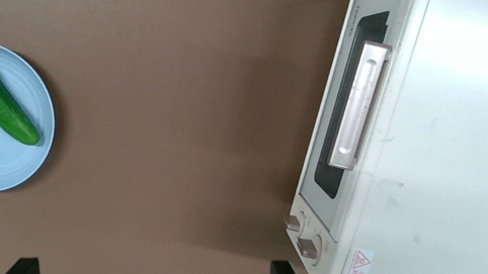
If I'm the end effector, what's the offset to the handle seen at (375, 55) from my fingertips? 19.7 centimeters to the right / 9.5 centimeters up / 24.9 centimeters forward
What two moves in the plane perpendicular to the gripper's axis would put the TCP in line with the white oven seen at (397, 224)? 22.7 centimeters to the right / 8.0 centimeters down
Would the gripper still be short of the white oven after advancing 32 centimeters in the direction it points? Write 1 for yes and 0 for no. 0
